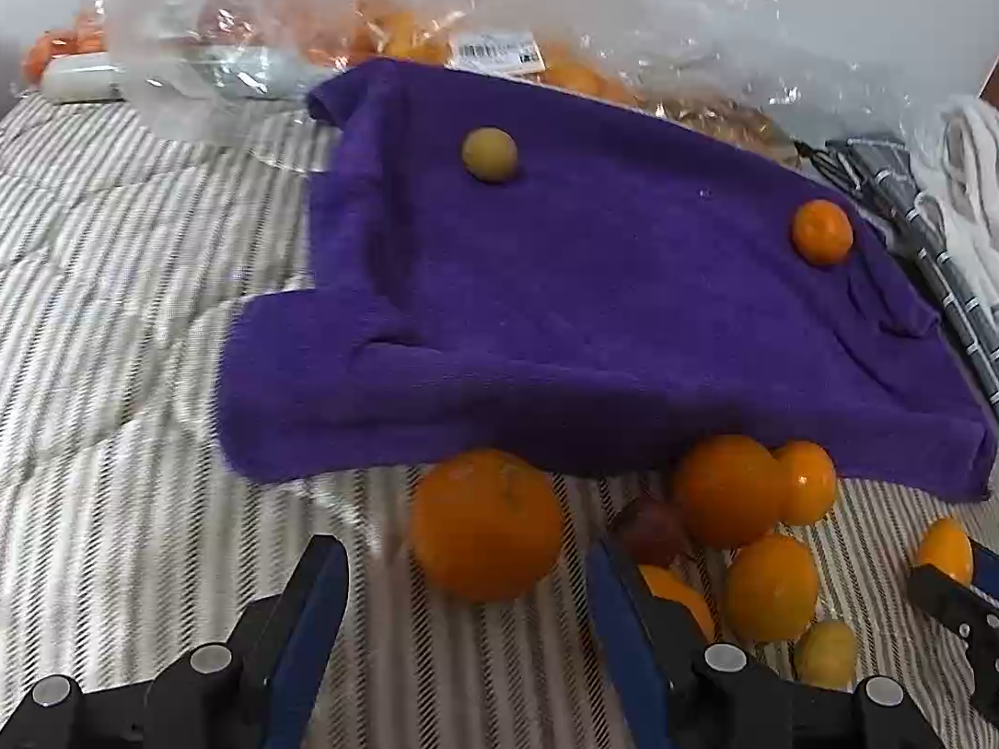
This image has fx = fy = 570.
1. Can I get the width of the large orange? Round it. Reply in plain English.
Looks like 0.04m.
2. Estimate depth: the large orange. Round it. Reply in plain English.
Around 0.13m.
